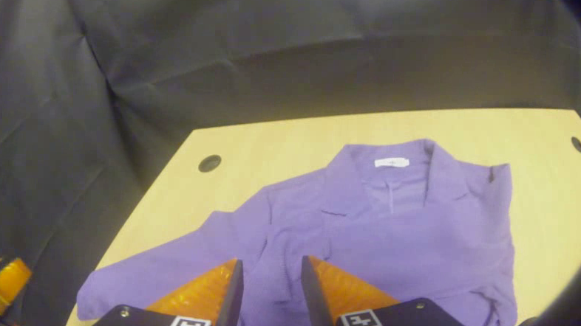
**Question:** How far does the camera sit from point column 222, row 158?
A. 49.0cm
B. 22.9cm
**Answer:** A.

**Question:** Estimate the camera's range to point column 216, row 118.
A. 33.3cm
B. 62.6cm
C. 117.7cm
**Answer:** B.

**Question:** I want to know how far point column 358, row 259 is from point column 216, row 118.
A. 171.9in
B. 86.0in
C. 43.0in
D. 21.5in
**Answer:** D.

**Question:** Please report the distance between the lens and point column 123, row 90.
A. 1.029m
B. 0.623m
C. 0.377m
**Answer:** B.

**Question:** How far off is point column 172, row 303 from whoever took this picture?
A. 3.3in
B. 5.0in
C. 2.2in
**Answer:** A.

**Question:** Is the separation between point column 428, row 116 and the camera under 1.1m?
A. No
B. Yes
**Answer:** B.

